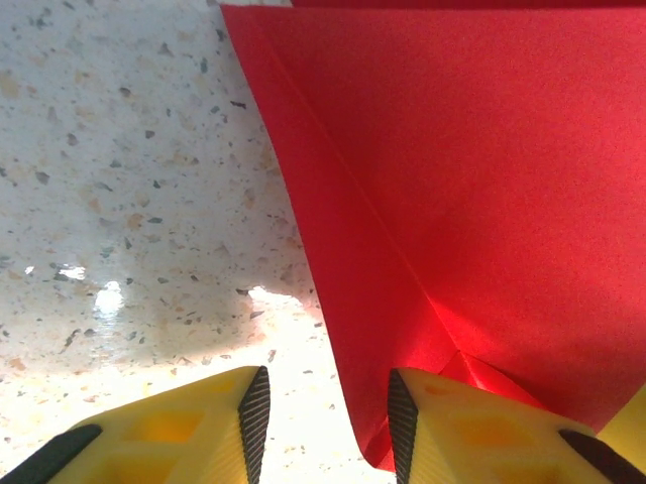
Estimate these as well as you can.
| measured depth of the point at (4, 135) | 7.2 cm |
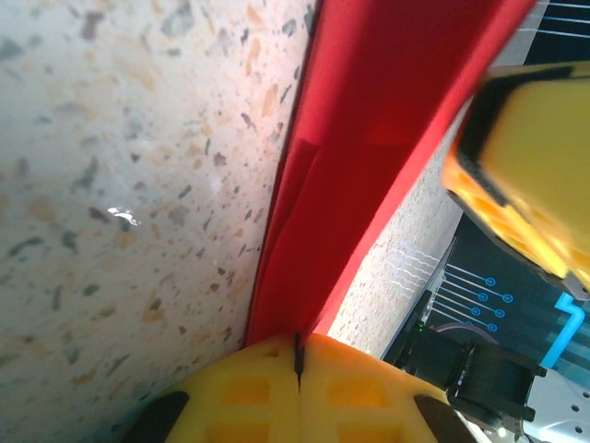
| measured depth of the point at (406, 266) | 26.2 cm |
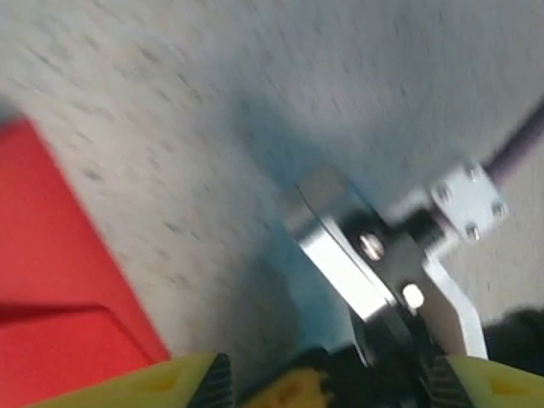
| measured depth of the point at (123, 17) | 17.4 cm |
